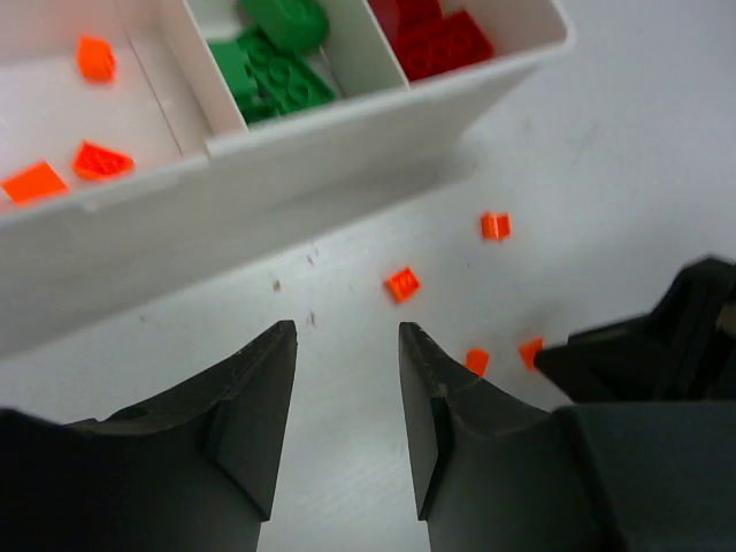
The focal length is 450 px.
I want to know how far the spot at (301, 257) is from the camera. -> Roughly 25.9 centimeters.
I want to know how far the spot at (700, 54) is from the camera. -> Roughly 41.7 centimeters.
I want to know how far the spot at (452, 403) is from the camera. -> Roughly 8.1 centimeters.
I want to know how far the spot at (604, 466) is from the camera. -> Roughly 3.2 centimeters.
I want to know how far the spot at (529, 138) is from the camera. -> Roughly 33.0 centimeters.
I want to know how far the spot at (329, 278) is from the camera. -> Roughly 26.1 centimeters.
